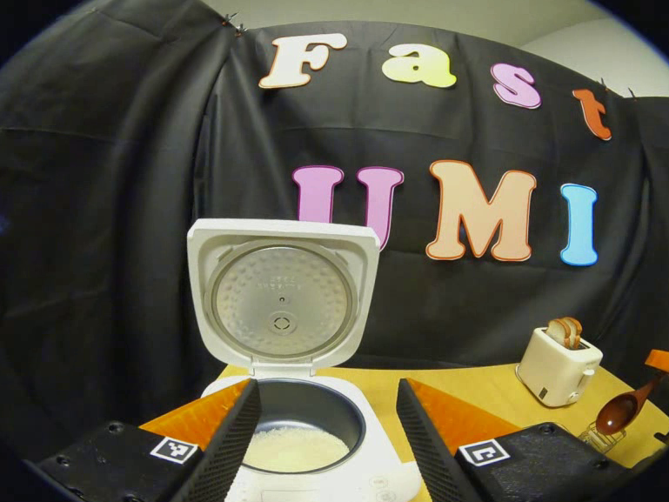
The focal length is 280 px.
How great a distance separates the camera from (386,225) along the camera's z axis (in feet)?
2.34

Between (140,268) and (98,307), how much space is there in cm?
16.1

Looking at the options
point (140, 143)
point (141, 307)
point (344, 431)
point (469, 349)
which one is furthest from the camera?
point (469, 349)

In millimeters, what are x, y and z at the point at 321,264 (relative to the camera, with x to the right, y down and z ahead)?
(-15, 19, 327)

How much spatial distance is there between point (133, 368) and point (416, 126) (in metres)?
1.04

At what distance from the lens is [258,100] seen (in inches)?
29.10

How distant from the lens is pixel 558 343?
16.78 inches

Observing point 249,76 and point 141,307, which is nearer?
point 141,307

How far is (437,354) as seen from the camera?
0.74 m

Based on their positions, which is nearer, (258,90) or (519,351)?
(519,351)

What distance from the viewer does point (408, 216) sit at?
0.70 meters

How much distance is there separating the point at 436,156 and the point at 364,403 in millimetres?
660

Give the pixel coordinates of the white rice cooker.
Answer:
[308,493]

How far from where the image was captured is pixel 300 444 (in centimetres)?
32.2

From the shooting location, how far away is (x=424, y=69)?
25.00 inches

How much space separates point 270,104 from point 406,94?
1.339 ft

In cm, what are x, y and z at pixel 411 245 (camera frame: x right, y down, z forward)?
(20.4, -1.7, 71.2)

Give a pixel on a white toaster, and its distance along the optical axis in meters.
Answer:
[558, 365], 0.391 meters

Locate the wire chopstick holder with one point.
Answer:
(598, 439)

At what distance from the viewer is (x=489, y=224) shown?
660 millimetres
